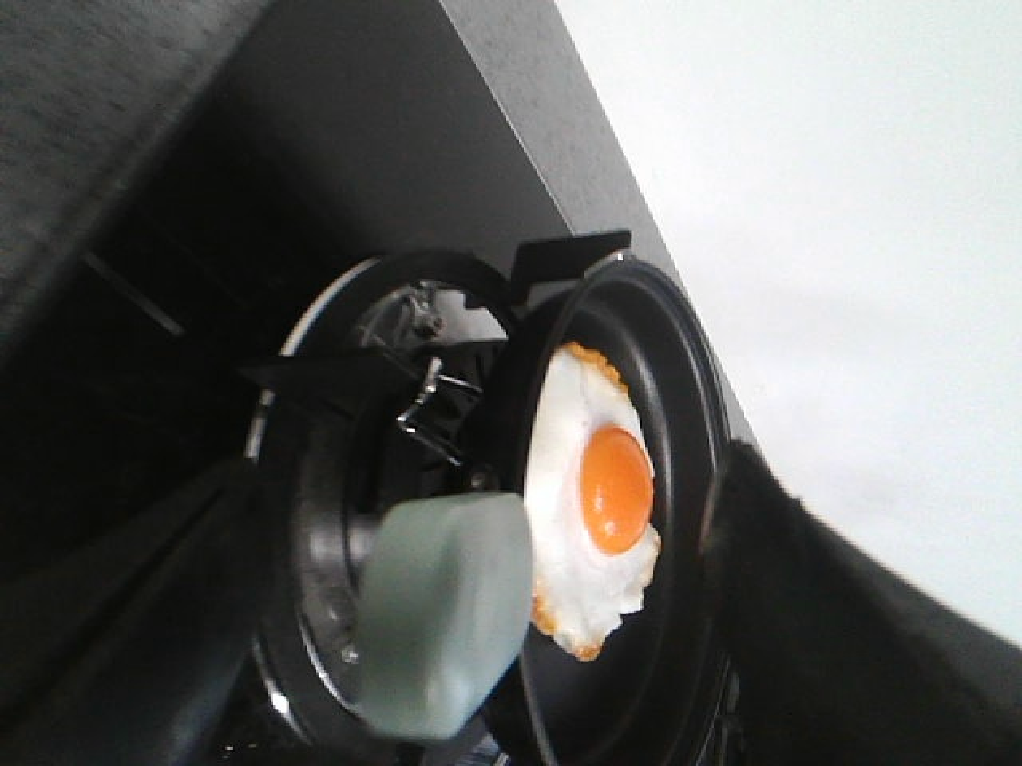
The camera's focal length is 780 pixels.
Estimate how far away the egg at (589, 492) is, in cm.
23.7
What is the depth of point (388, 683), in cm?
9.7
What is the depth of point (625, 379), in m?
0.30
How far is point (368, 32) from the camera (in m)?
0.28
